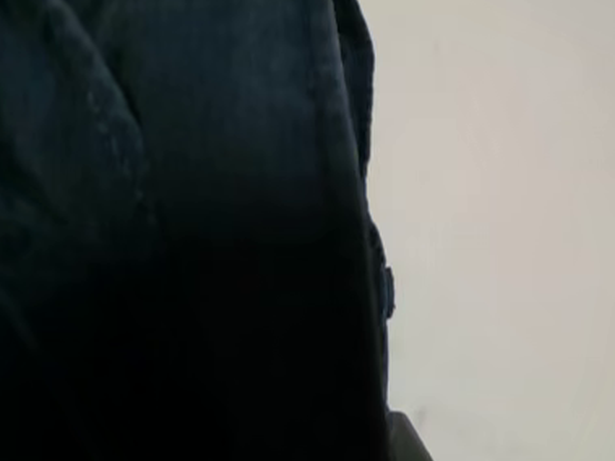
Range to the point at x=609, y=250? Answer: 19.1 cm
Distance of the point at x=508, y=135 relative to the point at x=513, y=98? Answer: 1.4 cm
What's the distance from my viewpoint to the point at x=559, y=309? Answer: 20.4 cm
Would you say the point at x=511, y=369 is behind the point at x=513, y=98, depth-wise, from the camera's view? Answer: yep
